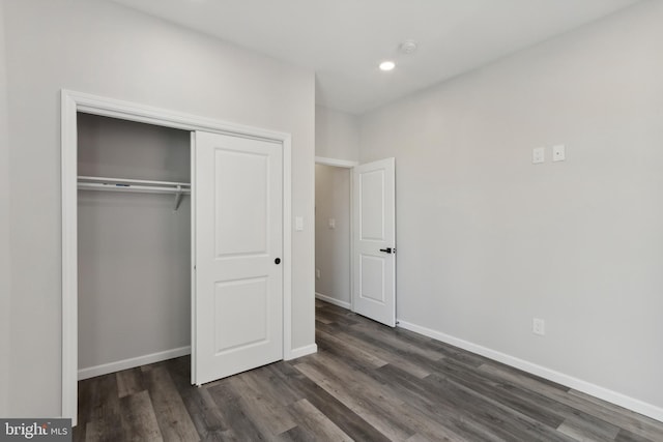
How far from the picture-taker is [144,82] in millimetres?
2227

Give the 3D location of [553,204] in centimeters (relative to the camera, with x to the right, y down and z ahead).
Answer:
(181, -13, 254)

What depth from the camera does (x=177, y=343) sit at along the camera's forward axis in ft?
9.75

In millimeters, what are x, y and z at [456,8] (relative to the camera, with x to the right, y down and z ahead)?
(879, -1495, 2191)

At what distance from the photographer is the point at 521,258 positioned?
2742 mm

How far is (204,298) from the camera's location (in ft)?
8.14

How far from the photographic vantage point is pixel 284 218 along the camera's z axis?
2895mm

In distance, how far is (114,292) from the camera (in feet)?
8.75

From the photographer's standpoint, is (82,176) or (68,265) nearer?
(68,265)

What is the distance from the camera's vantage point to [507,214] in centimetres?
284

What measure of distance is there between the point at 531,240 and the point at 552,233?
6.7 inches

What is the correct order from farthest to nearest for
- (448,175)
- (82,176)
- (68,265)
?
1. (448,175)
2. (82,176)
3. (68,265)

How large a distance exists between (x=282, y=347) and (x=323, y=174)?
285cm

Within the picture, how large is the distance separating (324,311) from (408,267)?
146 cm

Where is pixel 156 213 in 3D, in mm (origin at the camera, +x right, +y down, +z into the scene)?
(-1606, -67, 2863)

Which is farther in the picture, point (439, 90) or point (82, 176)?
point (439, 90)

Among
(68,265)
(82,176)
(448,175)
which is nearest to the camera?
(68,265)

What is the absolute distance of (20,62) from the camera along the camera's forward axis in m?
1.83

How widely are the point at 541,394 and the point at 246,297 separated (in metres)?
2.42

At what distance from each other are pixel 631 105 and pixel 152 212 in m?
3.85

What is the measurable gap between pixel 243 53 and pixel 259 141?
75 centimetres

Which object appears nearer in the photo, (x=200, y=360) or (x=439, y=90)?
(x=200, y=360)

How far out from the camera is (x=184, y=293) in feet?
9.88
